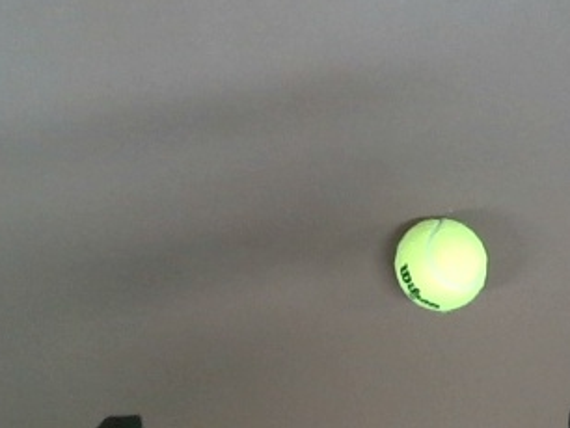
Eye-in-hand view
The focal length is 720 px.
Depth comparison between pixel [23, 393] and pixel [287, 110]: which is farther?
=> Pixel [23, 393] is the farther one.
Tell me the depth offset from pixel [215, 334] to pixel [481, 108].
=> Depth difference is -8.8 centimeters.
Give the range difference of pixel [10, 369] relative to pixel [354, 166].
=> 9.4 centimeters farther.
